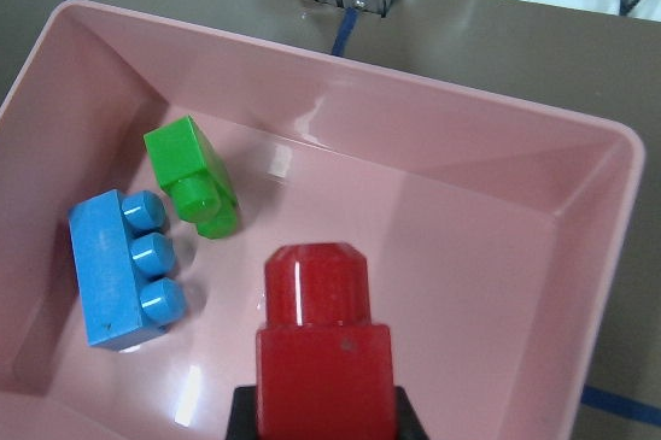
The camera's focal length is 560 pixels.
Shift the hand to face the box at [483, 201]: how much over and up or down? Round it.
11 centimeters right and 5 centimeters up.
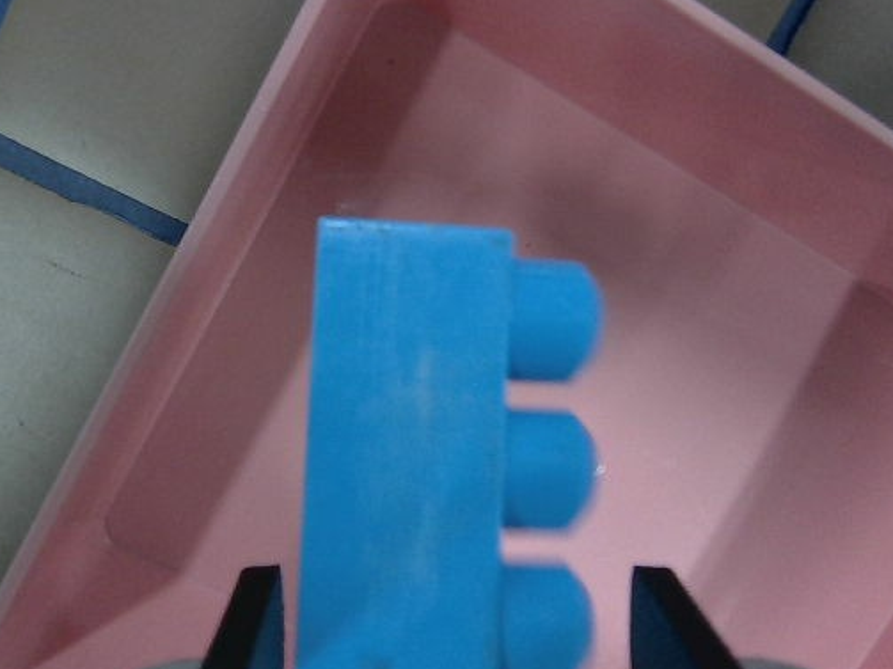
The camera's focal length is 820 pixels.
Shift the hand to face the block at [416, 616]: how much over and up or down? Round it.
1 centimeter left and 2 centimeters down.
